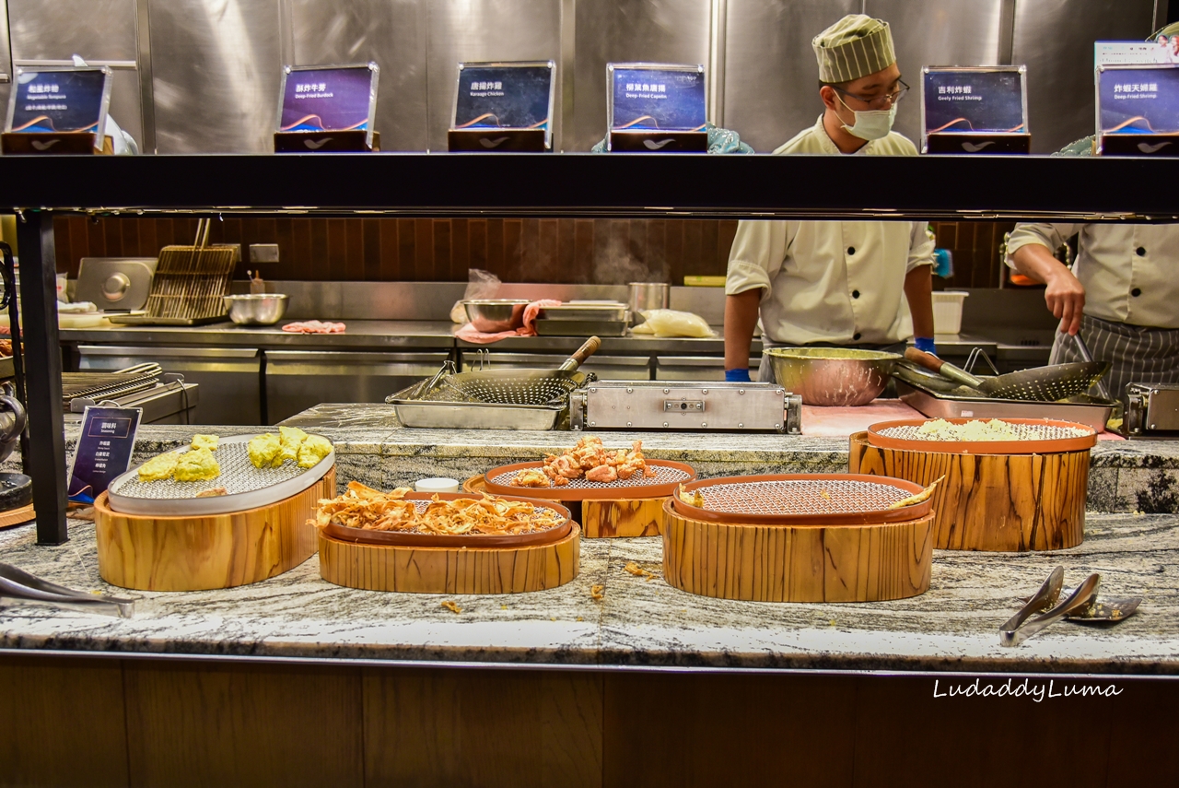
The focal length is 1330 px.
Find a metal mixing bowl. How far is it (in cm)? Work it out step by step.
Pixel: (833, 374)
Edge pixels: (774, 370), (888, 376)
Size in the image = sqrt((888 - 774)**2 + (376 - 370)**2) = 114 px
True size ~ 25.6 cm
Distance = focal length * true size / size in the image = 1330 * 25.6 / 114 = 298.7 cm
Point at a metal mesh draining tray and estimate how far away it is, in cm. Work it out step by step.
Pixel: (455, 538)
Edge pixels: (323, 534), (571, 523)
Size in the image = sqrt((571 - 323)**2 + (534 - 523)**2) = 248 px
True size ~ 35.2 cm
Distance = focal length * true size / size in the image = 1330 * 35.2 / 248 = 188.8 cm
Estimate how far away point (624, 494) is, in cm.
217.3
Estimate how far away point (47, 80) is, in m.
1.880
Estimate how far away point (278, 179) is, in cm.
176.7
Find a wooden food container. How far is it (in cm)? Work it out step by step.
Pixel: (799, 543)
Edge pixels: (665, 540), (931, 543)
Size in the image = sqrt((931 - 665)**2 + (543 - 540)**2) = 266 px
True size ~ 37.2 cm
Distance = focal length * true size / size in the image = 1330 * 37.2 / 266 = 186.0 cm
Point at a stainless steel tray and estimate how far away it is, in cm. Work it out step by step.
Pixel: (1005, 407)
Edge pixels: (901, 400), (1108, 414)
Size in the image = sqrt((1108 - 901)**2 + (414 - 400)**2) = 207 px
True size ~ 40.4 cm
Distance = focal length * true size / size in the image = 1330 * 40.4 / 207 = 259.6 cm
